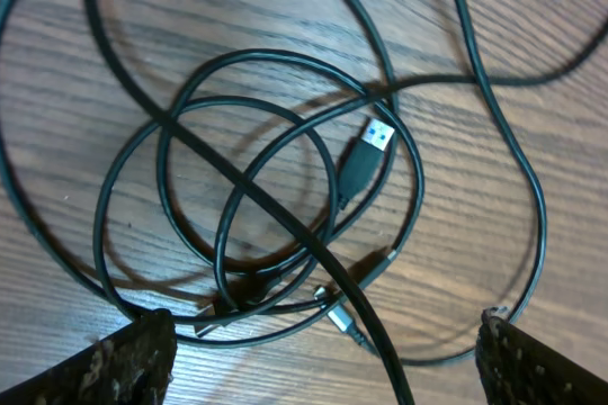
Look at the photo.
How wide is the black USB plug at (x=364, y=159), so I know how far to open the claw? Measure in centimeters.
My estimate is 1.5cm.
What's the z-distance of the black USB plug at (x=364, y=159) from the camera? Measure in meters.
The camera is 0.181m from the black USB plug at (x=364, y=159).
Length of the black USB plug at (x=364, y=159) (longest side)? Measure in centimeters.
Roughly 4.5cm at its longest.
